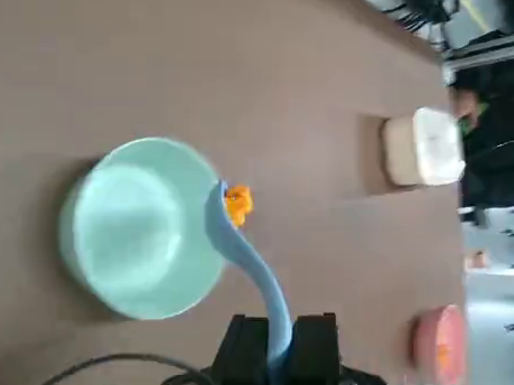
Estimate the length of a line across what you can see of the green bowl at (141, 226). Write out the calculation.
Actual size ≈ 11.8 cm
Opposite edges: (133, 141), (145, 319)
Size in pixels = sqrt((145 - 133)^2 + (319 - 141)^2) = 178 px
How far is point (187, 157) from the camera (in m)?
0.316
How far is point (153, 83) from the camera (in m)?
0.343
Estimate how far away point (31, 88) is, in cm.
26.8
